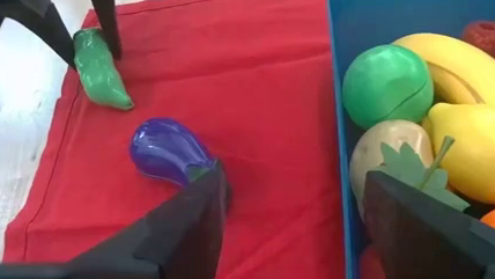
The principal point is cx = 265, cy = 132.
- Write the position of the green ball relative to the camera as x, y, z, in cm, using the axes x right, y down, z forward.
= (6.5, -2.3, 19.5)
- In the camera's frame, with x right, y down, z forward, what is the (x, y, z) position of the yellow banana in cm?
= (11.0, -3.7, 20.5)
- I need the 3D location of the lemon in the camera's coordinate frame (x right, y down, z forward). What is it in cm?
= (10.0, 0.9, 16.4)
